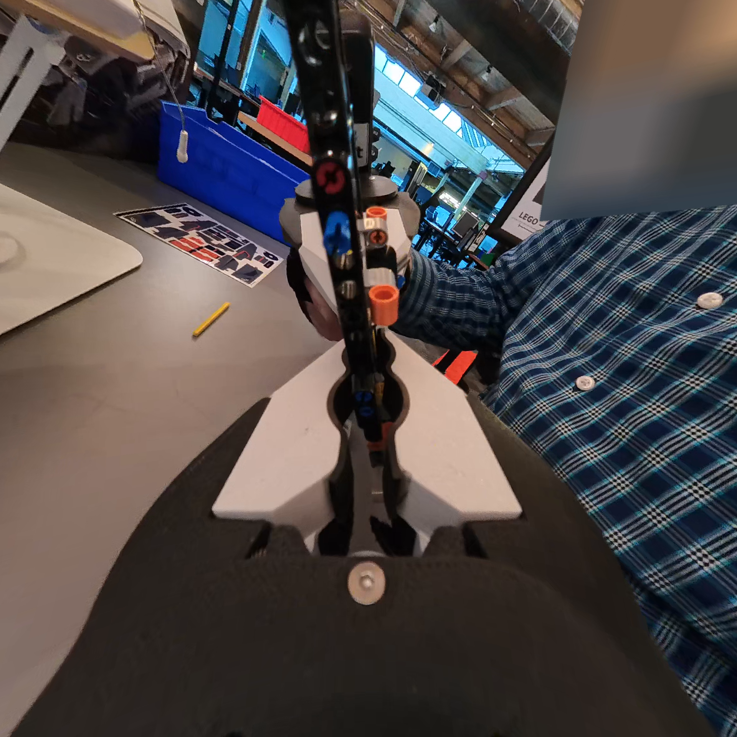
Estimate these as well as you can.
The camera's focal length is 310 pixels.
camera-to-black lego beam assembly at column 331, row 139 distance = 6.5cm
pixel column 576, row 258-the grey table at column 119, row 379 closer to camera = the grey table at column 119, row 379
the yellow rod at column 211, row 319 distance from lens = 28.3cm
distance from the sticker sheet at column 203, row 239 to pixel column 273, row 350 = 22.3cm
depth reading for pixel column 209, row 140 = 45.2cm
